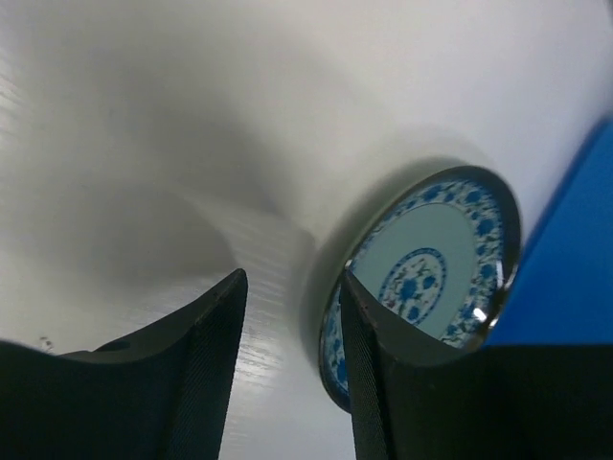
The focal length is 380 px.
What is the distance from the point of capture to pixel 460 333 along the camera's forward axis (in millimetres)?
248

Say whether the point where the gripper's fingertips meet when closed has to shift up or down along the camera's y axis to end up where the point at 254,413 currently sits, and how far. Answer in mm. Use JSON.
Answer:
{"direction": "down", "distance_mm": 73}

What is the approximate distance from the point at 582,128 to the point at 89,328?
1.022 feet

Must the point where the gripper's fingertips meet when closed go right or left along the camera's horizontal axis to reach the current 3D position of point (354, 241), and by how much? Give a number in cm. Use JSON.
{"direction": "right", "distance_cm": 2.9}

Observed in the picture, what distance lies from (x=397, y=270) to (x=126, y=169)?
0.455 feet

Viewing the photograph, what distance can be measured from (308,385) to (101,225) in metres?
0.133

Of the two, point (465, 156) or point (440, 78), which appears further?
point (465, 156)

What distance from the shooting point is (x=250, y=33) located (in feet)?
0.410

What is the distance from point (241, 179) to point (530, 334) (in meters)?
0.219

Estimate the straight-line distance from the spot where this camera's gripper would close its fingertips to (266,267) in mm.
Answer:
15

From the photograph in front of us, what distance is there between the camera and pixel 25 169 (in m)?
0.106

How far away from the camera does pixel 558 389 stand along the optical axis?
0.103ft

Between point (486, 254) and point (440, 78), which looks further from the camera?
point (486, 254)

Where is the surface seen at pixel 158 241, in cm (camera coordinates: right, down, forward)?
(-5.2, 0.3, 13.3)

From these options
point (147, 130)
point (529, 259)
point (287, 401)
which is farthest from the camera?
point (529, 259)

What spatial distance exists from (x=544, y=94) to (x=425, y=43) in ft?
0.345

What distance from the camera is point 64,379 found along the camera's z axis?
0.141 feet

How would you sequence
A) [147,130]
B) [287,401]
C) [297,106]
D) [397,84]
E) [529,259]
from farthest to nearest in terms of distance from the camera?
[529,259]
[287,401]
[397,84]
[297,106]
[147,130]

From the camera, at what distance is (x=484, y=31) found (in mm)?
179

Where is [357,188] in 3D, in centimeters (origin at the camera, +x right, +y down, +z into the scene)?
(2.3, -2.1, 17.1)

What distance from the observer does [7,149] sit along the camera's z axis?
0.103 m

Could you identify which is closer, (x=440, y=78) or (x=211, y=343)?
(x=211, y=343)

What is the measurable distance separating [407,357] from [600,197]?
0.837 ft

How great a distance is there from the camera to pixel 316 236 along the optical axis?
0.552 ft

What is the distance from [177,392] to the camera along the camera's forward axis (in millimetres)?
70

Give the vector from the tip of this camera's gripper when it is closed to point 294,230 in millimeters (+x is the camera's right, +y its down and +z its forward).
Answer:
(1, -18, 12)

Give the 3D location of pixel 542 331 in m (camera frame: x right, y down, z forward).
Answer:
(0.153, 0.063, 0.241)
